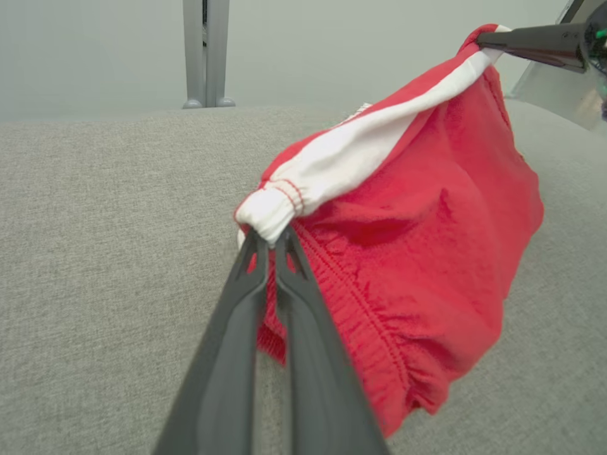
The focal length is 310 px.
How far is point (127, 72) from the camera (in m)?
0.537
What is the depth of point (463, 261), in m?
0.152
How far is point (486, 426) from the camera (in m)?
0.137
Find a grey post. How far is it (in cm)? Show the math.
Position in the image: (205, 53)
Endpoints: (185, 54), (226, 54)
Size in the image = 226 − 185 = 41 px
Real size ≈ 7.5 cm
Distance = focal length × real size / size in the image = 310 × 7.5 / 41 = 56.7 cm
